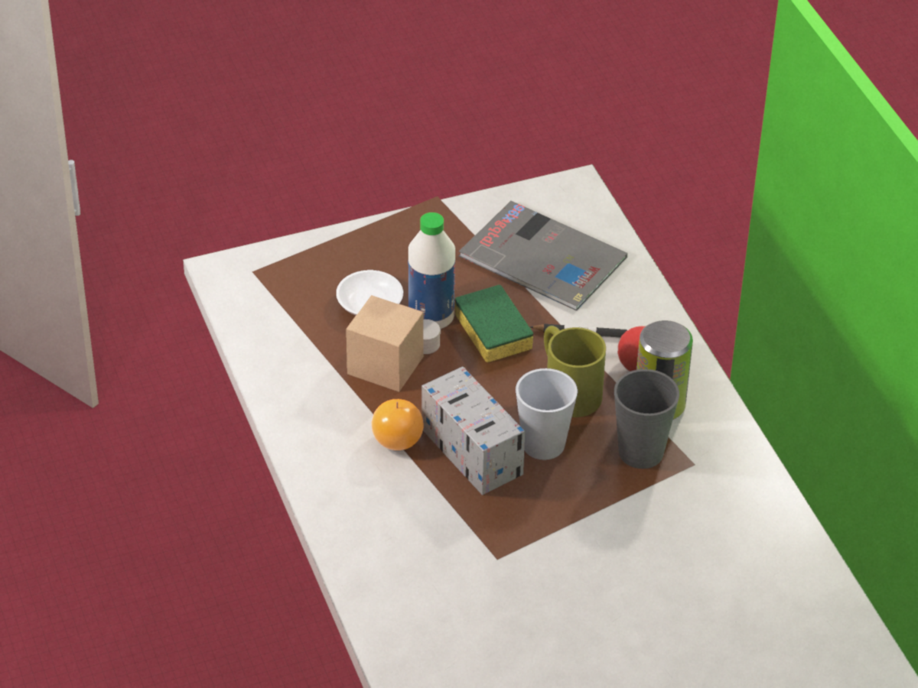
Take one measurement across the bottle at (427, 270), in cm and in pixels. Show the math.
Actual span ~ 5.9 cm
Edges: (408, 270), (454, 270)
Apparent span = 454 - 408 = 46 px
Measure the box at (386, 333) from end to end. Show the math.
Actual span ~ 10.6 cm
Edges: (371, 381), (397, 303)
Apparent span = sqrt((397 - 371)**2 + (381 - 303)**2) = 82 px
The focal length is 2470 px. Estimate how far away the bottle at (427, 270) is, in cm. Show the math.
Distance = focal length * actual span / apparent span = 2470 * 5.9 / 46 = 316.8 cm
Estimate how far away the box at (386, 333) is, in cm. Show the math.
Distance = focal length * actual span / apparent span = 2470 * 10.6 / 82 = 319.3 cm
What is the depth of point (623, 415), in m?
3.002
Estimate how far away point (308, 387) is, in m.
3.158
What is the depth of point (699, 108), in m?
4.895
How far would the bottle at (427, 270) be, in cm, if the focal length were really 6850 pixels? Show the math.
Distance = focal length * actual span / apparent span = 6850 * 5.9 / 46 = 878.6 cm
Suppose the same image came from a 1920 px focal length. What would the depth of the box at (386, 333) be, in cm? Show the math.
Distance = focal length * actual span / apparent span = 1920 * 10.6 / 82 = 248.2 cm
